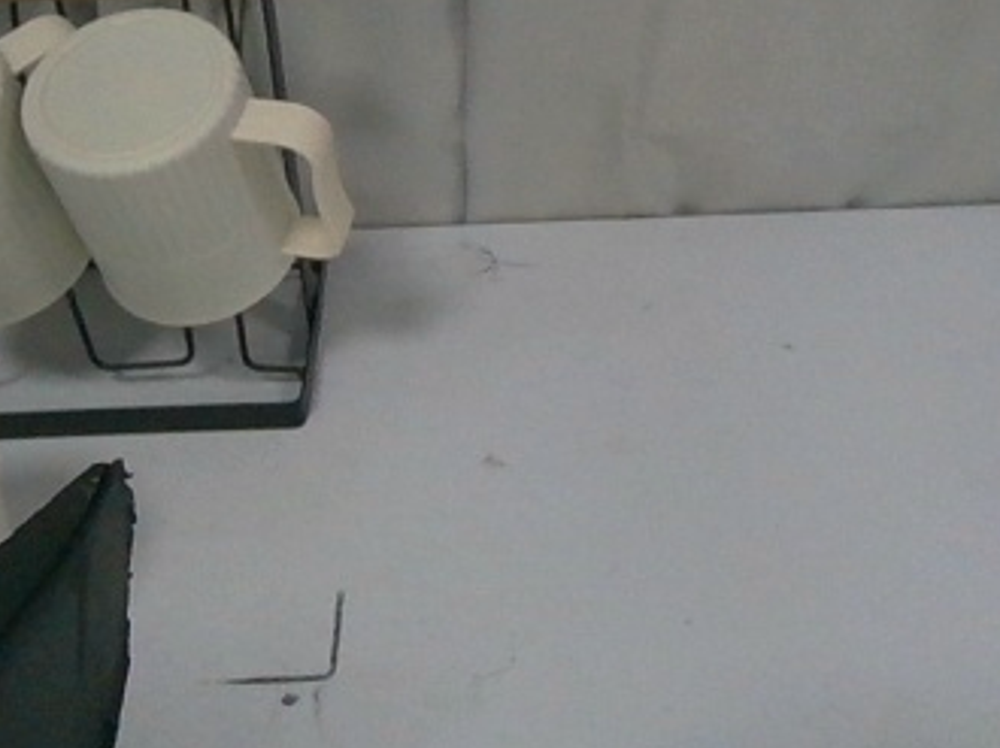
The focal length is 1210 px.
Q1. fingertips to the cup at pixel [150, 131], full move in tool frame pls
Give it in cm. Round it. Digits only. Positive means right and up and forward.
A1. -12, -11, 27

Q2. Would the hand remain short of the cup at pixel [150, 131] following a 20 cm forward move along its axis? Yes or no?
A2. Yes

